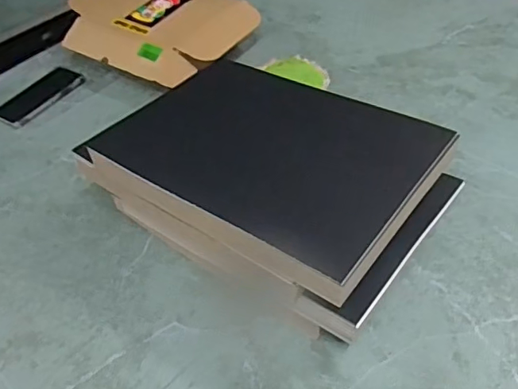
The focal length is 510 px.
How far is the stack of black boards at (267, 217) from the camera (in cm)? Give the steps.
Edges: (78, 145), (373, 310)
Real size ≈ 44.3 cm
Size in pixels = √((373 - 78)² + (310 - 145)²) = 338 px
Distance = focal length · real size / size in pixels = 510 · 44.3 / 338 = 66.8 cm
